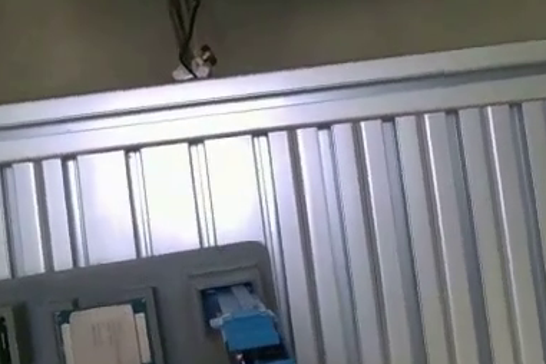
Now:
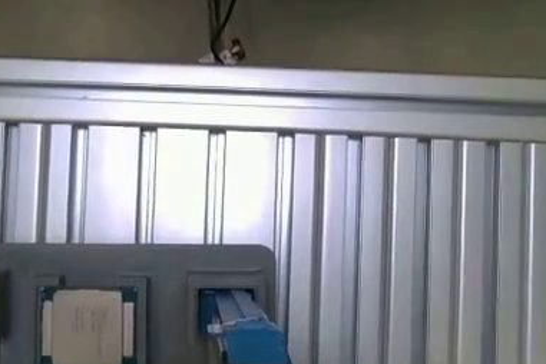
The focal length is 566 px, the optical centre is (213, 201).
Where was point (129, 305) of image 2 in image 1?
[140, 316]
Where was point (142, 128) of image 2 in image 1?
[126, 150]
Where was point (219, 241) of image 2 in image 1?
[214, 243]
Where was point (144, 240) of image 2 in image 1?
[144, 253]
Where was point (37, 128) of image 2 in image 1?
[29, 166]
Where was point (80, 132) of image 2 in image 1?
[70, 163]
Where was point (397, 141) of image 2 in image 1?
[363, 124]
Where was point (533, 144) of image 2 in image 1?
[489, 106]
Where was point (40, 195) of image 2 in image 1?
[42, 227]
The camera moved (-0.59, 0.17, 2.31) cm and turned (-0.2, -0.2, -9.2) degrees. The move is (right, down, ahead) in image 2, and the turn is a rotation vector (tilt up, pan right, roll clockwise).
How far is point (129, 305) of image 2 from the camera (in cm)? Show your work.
In image 1: (140, 316)
Lens distortion: small
With the camera's turn undone = (140, 316) rotated by (0.2, 0.2, 9.2) degrees = (125, 301)
Shift in x = 125 - 129 = -4 px, too small to triangulate
Depth ≈ 29.9 cm
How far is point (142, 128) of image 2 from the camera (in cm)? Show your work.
In image 1: (126, 150)
Lens distortion: small
With the camera's turn undone = (126, 150) rotated by (0.2, 0.2, 9.2) degrees = (137, 135)
Shift in y = 135 - 128 = 7 px, too small to triangulate
Depth ≈ 32.6 cm
